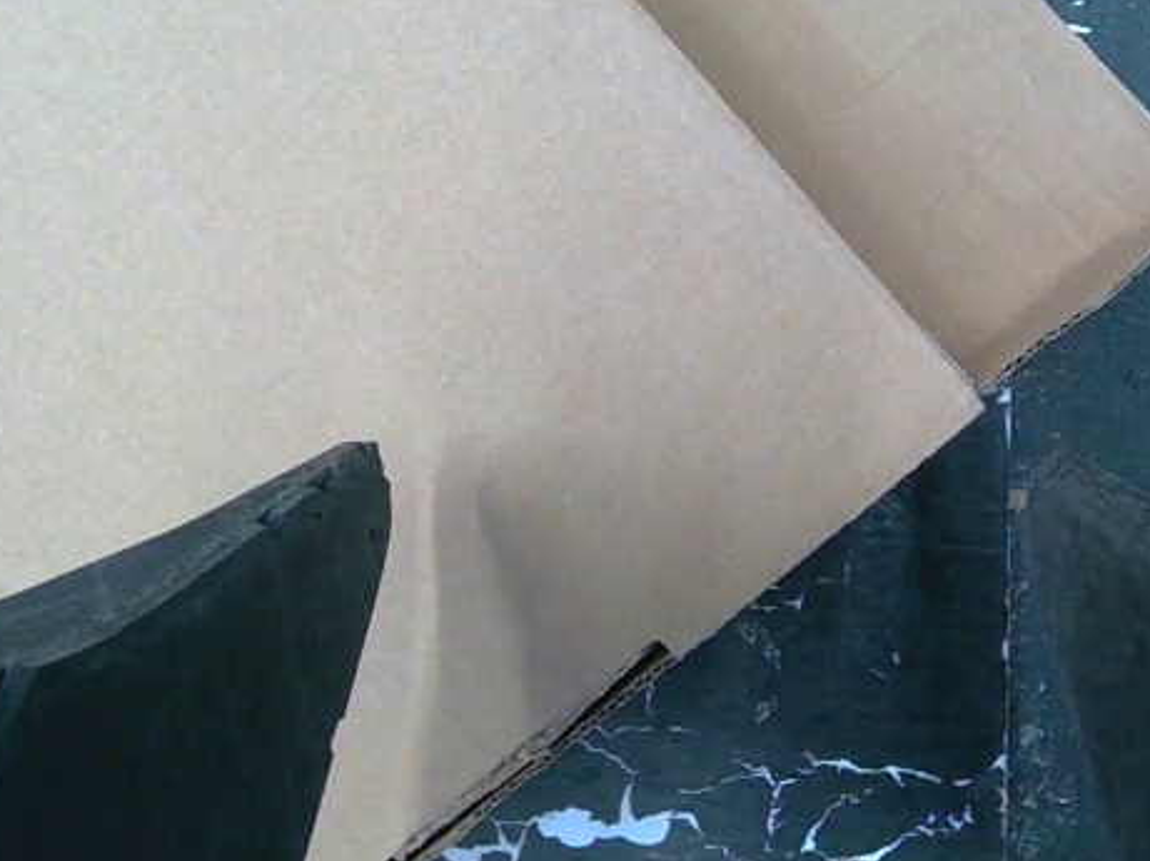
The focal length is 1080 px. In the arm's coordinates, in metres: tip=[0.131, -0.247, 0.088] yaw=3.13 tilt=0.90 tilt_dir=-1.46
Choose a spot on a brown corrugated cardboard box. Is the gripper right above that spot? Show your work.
Brown corrugated cardboard box: pixel (230, 160)
Spot straight below the gripper: (718, 459)
Error right in the image ~ -0.080 m
Error up in the image ~ 0.047 m
Image right, in the arm's axes = (cos(yaw), sin(yaw)) = (cos(3.13), sin(3.13)) = (-1.000, 0.012)
Image up, in the arm's axes = (-sin(yaw), cos(yaw)) = (-0.012, -1.000)
Move = error right * image right + error up * image up = -0.080 * (-1.000, 0.012) + 0.047 * (-0.012, -1.000) = (0.079, -0.048) m
New position = tip + move = (0.131, -0.247) + (0.079, -0.048) = (0.210, -0.295) m
Distance to move = sqrt(0.079**2 + (-0.048)**2) = 0.092 m
Lined up (within 0.02 m)? 0.092 >= 0.02, so no
